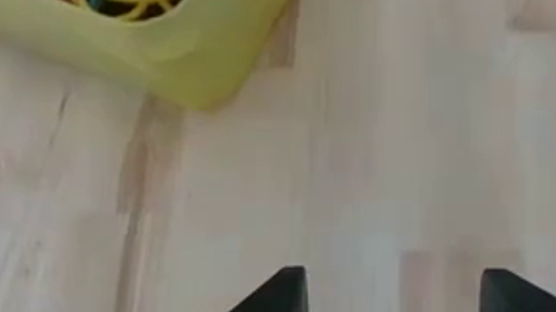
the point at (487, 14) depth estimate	25 cm
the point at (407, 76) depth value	25 cm
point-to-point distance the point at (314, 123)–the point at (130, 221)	8 cm
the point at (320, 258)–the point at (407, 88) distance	8 cm
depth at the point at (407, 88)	25 cm
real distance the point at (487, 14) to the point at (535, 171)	7 cm
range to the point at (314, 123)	25 cm
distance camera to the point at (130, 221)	25 cm
